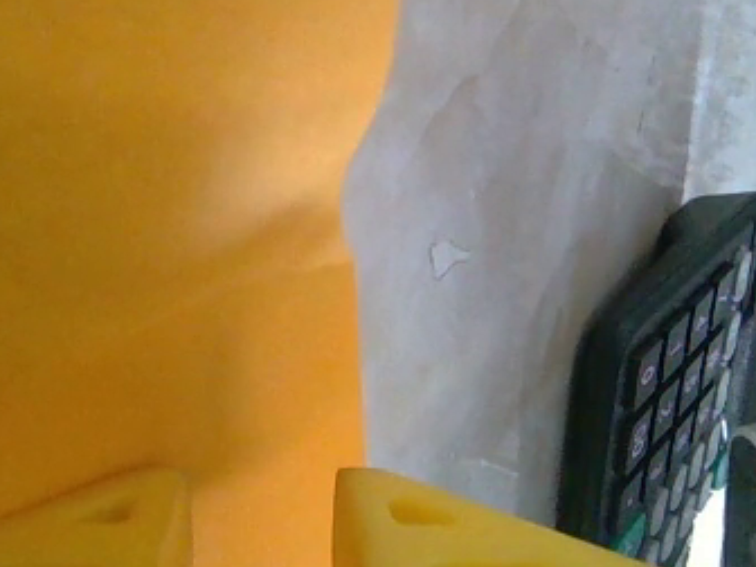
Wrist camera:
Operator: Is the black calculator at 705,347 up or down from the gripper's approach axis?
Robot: down
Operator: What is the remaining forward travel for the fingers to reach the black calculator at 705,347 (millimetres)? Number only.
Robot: 145
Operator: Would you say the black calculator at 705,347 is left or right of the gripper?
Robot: right
